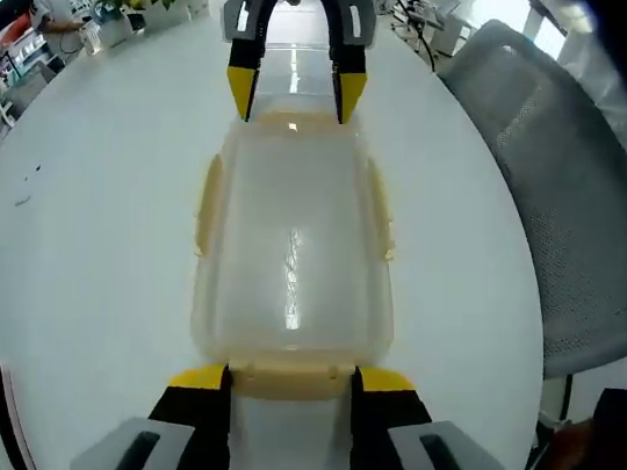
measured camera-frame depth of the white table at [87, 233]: 14 cm
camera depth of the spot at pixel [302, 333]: 12 cm
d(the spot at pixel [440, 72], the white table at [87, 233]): 51 cm
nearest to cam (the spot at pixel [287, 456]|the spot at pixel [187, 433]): The spot at pixel [187, 433]
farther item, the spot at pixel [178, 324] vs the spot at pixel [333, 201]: The spot at pixel [333, 201]
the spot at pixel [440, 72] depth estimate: 30 cm
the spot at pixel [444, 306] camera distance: 14 cm
